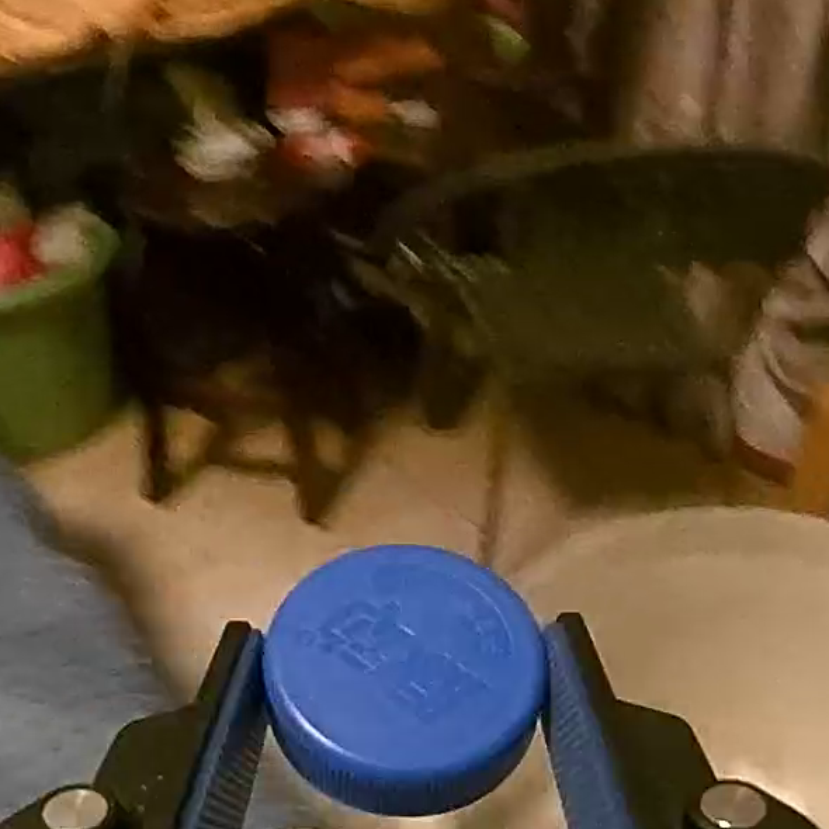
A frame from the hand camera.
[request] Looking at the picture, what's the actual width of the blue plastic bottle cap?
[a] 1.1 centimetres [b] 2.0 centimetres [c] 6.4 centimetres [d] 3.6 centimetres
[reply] d
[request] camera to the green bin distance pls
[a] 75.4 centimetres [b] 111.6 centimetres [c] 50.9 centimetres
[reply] b
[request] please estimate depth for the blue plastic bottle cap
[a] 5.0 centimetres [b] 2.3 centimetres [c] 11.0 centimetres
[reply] c
